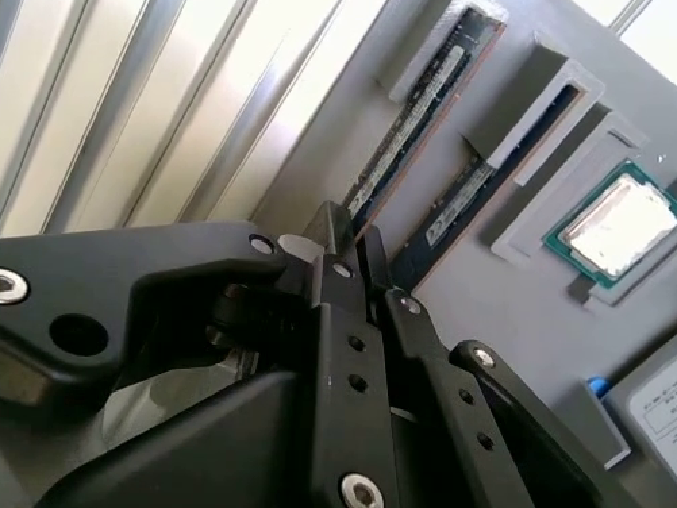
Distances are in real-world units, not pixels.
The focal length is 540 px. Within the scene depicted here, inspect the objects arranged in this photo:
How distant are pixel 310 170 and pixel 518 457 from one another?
11.4cm

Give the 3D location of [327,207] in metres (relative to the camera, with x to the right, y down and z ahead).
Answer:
(-0.003, -0.013, 0.153)

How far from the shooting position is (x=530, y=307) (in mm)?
214

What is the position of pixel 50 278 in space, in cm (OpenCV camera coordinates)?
(-3.9, 0.3, 7.1)

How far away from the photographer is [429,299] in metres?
0.209

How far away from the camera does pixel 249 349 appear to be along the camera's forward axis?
10.6 cm

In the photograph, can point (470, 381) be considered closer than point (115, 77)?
Yes

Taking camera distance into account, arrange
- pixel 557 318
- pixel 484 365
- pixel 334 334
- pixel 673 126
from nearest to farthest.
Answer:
pixel 334 334 → pixel 484 365 → pixel 673 126 → pixel 557 318

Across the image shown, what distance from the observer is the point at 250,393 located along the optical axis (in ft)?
0.258

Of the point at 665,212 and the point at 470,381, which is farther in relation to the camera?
the point at 665,212

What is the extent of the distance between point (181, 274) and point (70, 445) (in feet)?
0.108

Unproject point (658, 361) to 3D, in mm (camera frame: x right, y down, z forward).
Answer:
(130, 43, 219)

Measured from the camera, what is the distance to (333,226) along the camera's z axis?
14.2 centimetres

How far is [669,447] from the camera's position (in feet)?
0.661

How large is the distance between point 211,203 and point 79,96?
5.4 centimetres

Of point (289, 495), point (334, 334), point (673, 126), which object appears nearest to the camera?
point (289, 495)

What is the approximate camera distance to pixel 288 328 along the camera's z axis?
0.107 metres

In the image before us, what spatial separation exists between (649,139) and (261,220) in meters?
0.135

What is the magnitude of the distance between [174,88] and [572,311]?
0.171 m

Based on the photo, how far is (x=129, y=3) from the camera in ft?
0.512

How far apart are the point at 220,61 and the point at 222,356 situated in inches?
3.99

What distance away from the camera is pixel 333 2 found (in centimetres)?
15.8

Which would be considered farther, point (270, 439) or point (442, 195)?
point (442, 195)
